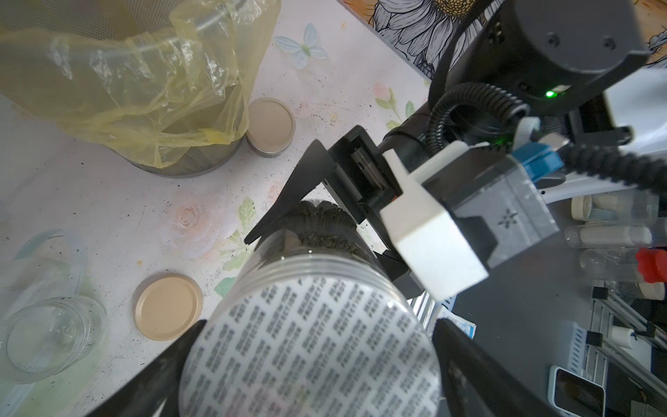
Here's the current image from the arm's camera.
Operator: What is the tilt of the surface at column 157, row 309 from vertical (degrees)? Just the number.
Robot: 88
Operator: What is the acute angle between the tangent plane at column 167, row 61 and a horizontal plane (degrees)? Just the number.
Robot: 33
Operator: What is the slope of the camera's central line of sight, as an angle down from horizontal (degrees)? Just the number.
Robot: 68
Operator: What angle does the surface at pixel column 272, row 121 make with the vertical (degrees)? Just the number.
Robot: 86
